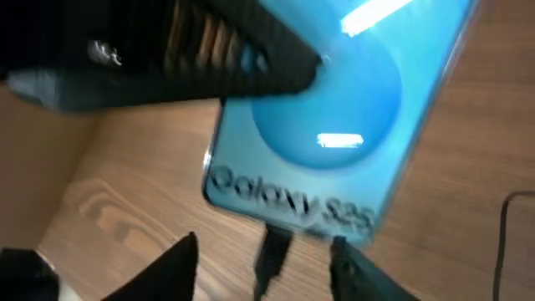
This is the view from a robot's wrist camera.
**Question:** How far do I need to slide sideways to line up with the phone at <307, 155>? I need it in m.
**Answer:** Looks like 0.016 meters right.

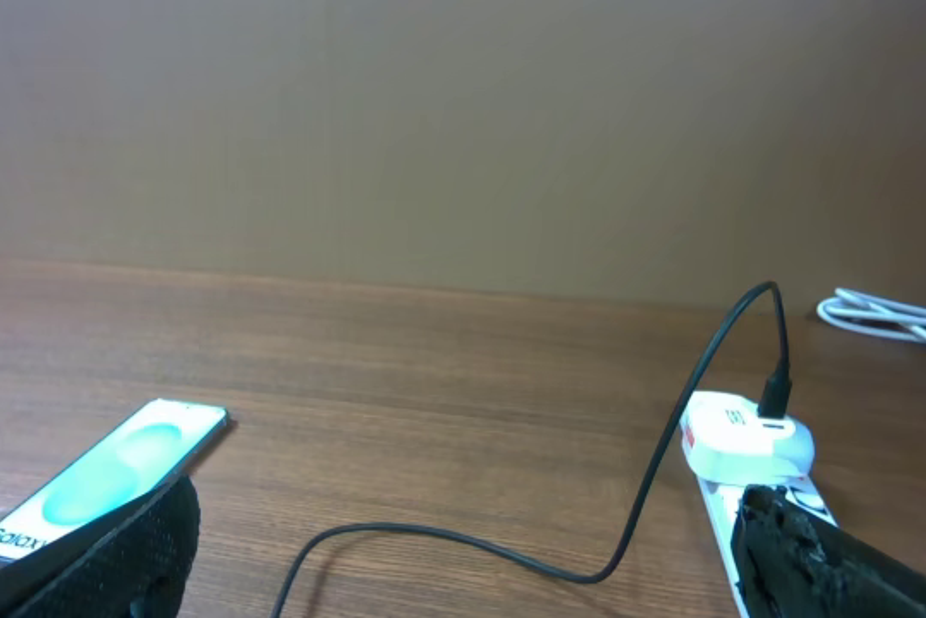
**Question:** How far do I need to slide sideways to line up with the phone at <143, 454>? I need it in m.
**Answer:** Looks like 0.217 meters left.

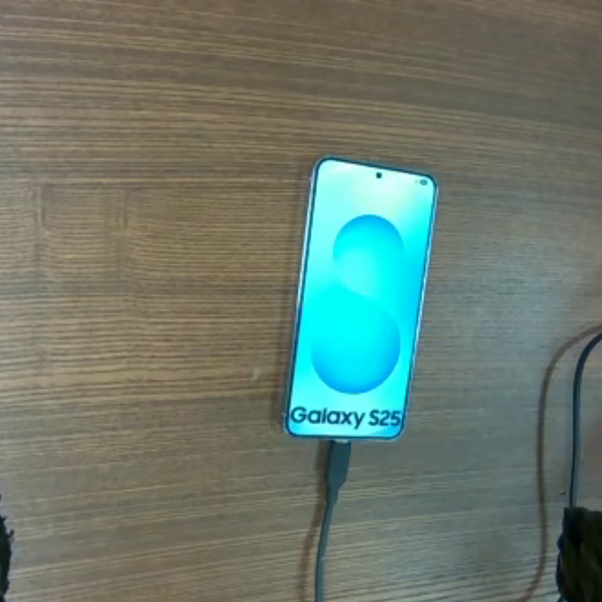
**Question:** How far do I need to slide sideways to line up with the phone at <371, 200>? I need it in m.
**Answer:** Looks like 0.041 meters right.

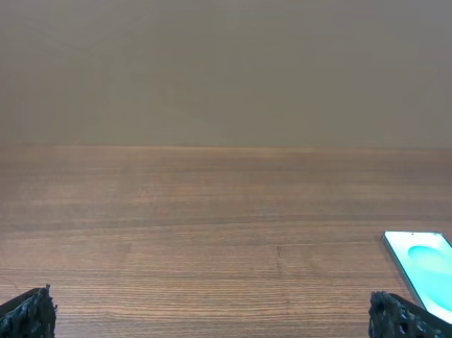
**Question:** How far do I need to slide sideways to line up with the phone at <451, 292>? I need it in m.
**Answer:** Looks like 0.222 meters right.

